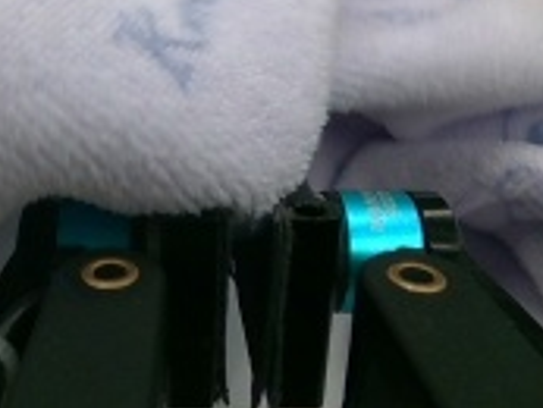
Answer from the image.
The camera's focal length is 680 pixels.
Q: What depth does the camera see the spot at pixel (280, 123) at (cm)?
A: 8.2
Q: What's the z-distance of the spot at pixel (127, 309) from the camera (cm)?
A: 6.5
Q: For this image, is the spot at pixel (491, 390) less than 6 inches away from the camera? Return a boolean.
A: True
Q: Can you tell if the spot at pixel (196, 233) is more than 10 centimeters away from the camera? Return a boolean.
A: False
